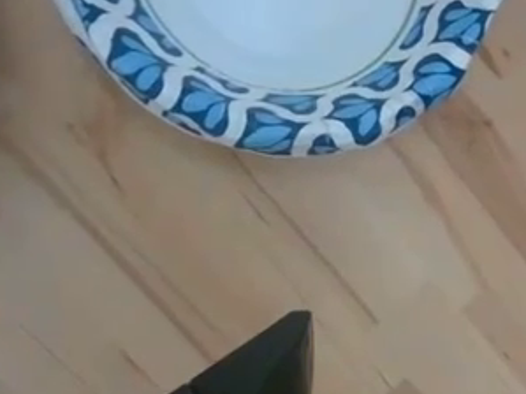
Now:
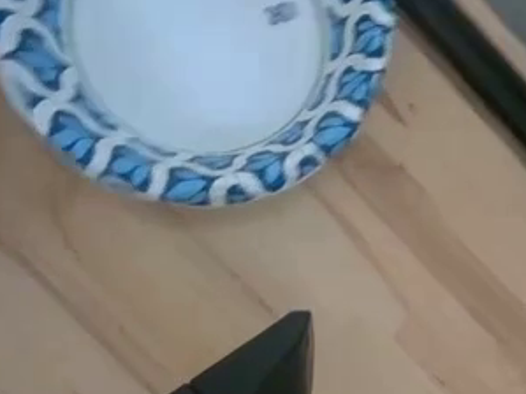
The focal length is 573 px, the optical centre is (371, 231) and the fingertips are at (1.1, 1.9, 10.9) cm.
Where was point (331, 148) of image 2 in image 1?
[432, 99]
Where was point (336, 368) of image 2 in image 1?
[401, 339]
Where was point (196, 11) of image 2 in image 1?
out of view
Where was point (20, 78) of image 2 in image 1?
out of view
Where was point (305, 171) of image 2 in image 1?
[400, 123]
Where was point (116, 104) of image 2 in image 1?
[179, 23]
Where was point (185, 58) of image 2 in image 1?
out of view
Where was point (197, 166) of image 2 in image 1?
[277, 107]
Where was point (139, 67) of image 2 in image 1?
out of view
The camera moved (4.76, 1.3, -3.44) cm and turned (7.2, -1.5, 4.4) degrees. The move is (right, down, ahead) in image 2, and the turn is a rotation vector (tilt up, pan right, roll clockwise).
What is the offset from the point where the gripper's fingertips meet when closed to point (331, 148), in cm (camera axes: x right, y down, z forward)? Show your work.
In image 1: (432, 99)
Lens distortion: small
Corrected for the turn = (432, 99) rotated by (-7.2, 1.5, -4.4) degrees = (438, 168)
Parallax in x = 438 − 331 = 107 px
Pixels from centre = 438 − 371 = 67 px
Depth = (focal length × move right − pixels from centre × move ahead) / parallax = (573 × 4.76 − 67 × (-3.44)) / 107 = (2727.48 − (-230.48)) / 107 = 2957.96 / 107 = 27.6 cm
Right of the camera = (x − centre x) × depth / focal length = (331 − 371) × 27.6 / 573 = -1.9 cm
Down from the camera = (y − centre y) × depth / focal length = (148 − 231) × 27.6 / 573 = -4.0 cm
Offset = (right, down, depth) − fingertips = (-1.9, -4.0, 27.6) − (1.1, 1.9, 10.9) = (-3.0, -5.9, 16.7) cm
Between the fingers? no
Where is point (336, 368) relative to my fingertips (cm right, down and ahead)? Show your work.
In image 1: (401, 339)
Lens distortion: small
Corrected for the turn = (401, 339) rotated by (-7.2, 1.5, -4.4) degrees = (429, 413)
Parallax in x = 429 − 336 = 93 px
Pixels from centre = 429 − 371 = 58 px
Depth = (focal length × move right − pixels from centre × move ahead) / parallax = (573 × 4.76 − 58 × (-3.44)) / 93 = (2727.48 − (-199.52)) / 93 = 2927 / 93 = 31.5 cm
Right of the camera = (x − centre x) × depth / focal length = (336 − 371) × 31.5 / 573 = -1.9 cm
Down from the camera = (y − centre y) × depth / focal length = (368 − 231) × 31.5 / 573 = 7.5 cm
Offset = (right, down, depth) − fingertips = (-1.9, 7.5, 31.5) − (1.1, 1.9, 10.9) = (-3.0, 5.6, 20.6) cm
Between the fingers? no
